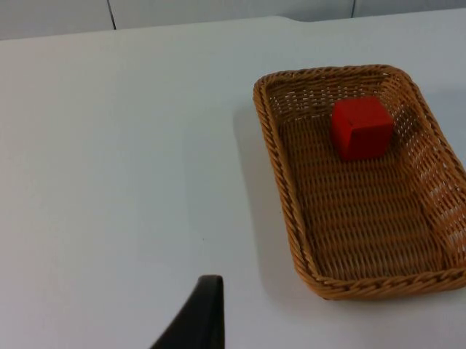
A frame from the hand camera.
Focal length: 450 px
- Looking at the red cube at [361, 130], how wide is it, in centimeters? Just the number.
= 7.0
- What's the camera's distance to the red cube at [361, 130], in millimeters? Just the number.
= 476
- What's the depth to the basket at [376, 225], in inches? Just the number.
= 18.0
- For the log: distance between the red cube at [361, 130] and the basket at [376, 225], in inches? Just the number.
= 4.0
